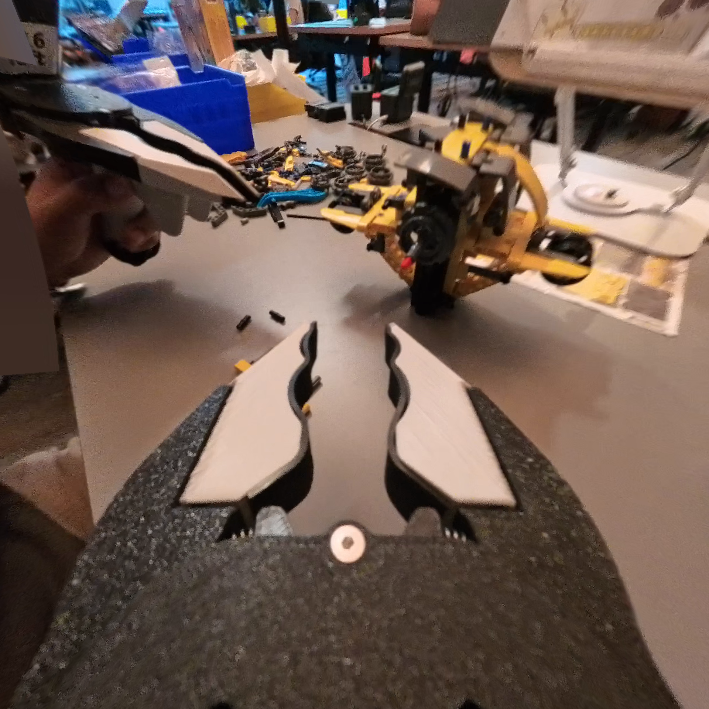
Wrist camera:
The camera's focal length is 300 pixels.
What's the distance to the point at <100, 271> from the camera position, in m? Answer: 0.324 m
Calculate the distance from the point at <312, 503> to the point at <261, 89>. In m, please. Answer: 0.911 m
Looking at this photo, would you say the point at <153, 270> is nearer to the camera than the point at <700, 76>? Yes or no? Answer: no
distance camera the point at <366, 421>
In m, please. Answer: 0.201 m
